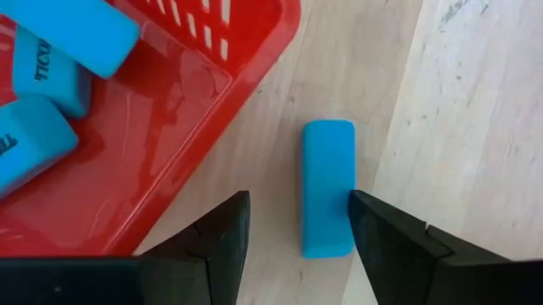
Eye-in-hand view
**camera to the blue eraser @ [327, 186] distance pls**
4.2 inches

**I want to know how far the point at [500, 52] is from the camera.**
4.9 inches

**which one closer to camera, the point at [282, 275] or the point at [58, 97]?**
The point at [58, 97]

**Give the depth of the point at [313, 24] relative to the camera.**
4.6 inches

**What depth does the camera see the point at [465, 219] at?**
4.9 inches

